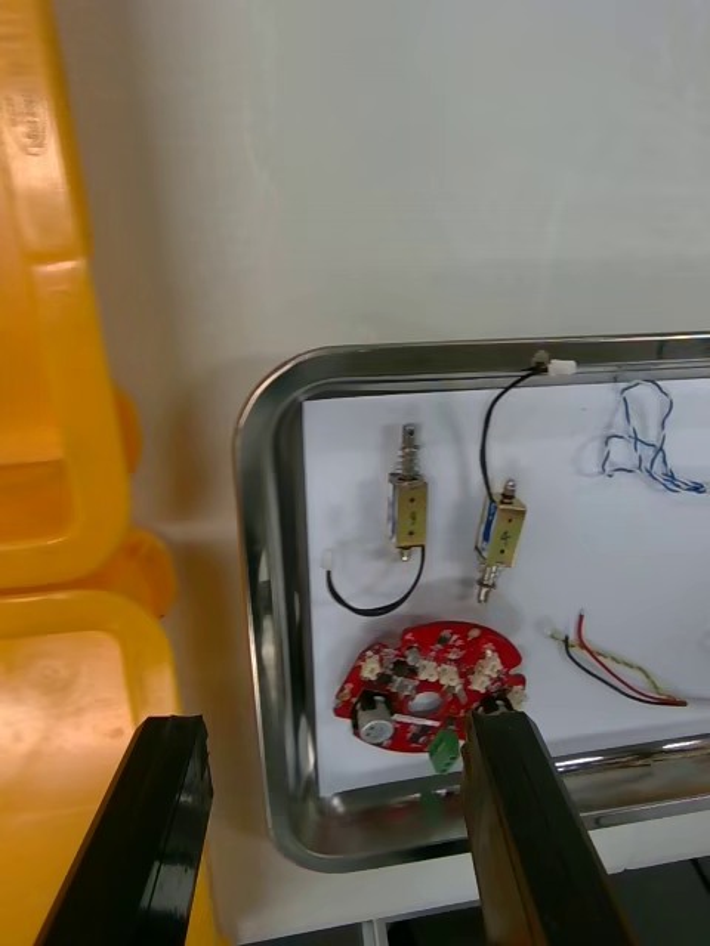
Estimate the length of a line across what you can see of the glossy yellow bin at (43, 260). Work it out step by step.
True size ≈ 13.4 cm
Edges: (64, 87), (64, 581)
Size in the image = 581 − 87 = 494 px
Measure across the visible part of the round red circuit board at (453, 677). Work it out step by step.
True size ≈ 9.3 cm
Edges: (337, 716), (520, 655)
Size in the image = √((520 − 337)² + (716 − 655)²) = 193 px
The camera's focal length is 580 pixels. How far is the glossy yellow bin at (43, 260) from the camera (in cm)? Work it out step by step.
Depth = focal length × true size ÷ size in the image = 580 × 13.4 ÷ 494 = 15.7 cm
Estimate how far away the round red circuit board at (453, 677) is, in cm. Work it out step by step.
Depth = focal length × true size ÷ size in the image = 580 × 9.3 ÷ 193 = 27.9 cm
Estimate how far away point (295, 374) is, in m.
0.205
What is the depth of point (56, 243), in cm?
14.7
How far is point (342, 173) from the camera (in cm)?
21.6
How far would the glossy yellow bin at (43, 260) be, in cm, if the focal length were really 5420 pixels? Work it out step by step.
Depth = focal length × true size ÷ size in the image = 5420 × 13.4 ÷ 494 = 147.0 cm
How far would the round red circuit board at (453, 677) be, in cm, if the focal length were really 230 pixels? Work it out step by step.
Depth = focal length × true size ÷ size in the image = 230 × 9.3 ÷ 193 = 11.1 cm
